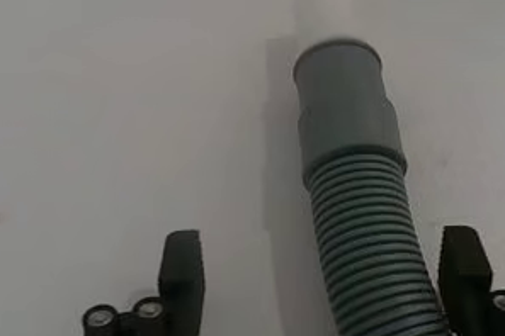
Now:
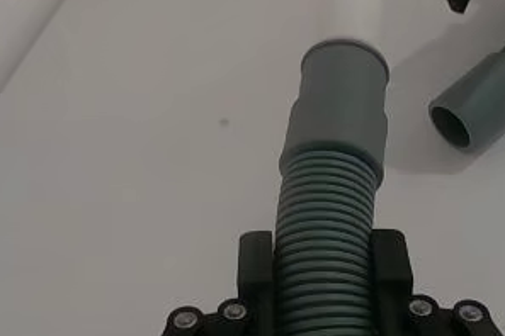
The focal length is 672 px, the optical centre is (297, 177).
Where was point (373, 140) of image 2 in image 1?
moved
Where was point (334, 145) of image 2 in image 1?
moved
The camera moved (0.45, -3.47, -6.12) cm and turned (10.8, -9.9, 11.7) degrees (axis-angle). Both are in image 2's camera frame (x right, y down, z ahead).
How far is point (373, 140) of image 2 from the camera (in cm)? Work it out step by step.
In image 1: it moved, so can't triangulate
Estimated depth ≈ 16.9 cm
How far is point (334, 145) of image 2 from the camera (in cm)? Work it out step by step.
In image 1: it moved, so can't triangulate
Estimated depth ≈ 16.4 cm
